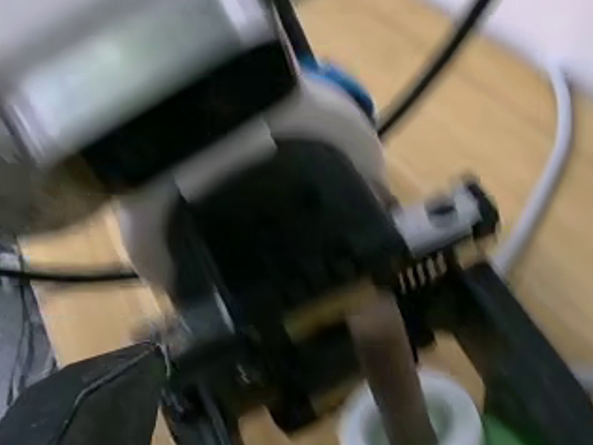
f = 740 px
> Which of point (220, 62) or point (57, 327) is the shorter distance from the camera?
point (220, 62)
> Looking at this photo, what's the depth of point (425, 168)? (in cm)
37.7
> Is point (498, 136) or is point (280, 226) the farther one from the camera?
point (498, 136)
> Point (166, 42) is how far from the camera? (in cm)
10.2
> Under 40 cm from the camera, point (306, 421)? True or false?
true
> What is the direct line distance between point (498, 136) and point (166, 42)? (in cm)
30.8
